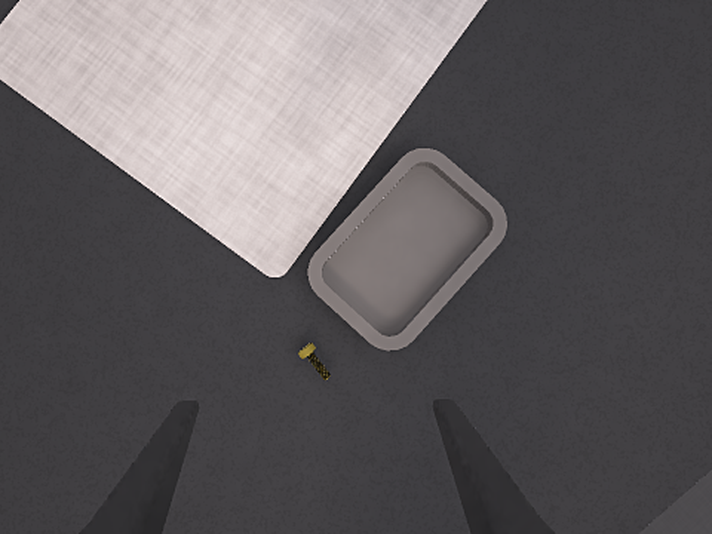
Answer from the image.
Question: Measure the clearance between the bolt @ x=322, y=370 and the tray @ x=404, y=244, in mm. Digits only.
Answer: 21

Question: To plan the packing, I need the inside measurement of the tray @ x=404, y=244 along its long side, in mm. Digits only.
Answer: 84

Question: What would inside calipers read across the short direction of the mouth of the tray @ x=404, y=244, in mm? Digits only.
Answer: 53

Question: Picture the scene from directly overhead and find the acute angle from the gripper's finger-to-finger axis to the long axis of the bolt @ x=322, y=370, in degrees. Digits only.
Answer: 52

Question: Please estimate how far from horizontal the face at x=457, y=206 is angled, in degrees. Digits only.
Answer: 0

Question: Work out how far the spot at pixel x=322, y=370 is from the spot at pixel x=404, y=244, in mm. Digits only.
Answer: 80

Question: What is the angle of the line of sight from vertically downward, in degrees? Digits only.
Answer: 5

